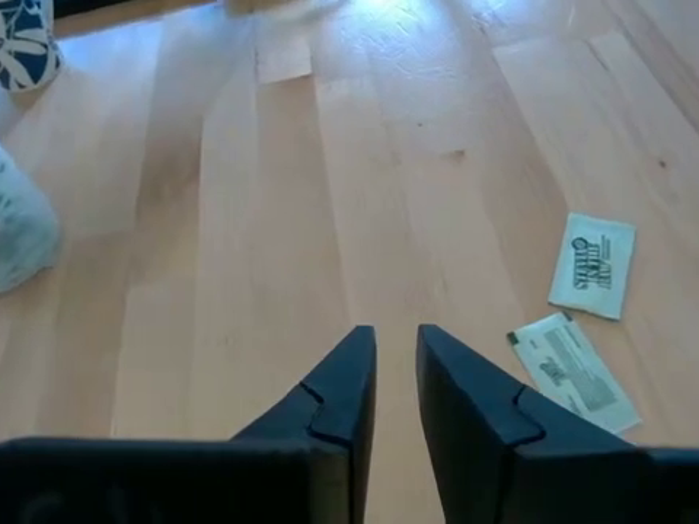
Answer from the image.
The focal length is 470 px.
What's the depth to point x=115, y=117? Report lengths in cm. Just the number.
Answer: 39.5
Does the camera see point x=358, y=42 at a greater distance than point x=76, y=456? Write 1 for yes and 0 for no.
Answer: 1
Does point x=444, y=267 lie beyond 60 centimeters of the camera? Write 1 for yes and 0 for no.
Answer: 0
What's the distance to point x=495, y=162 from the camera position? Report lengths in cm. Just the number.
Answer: 31.2
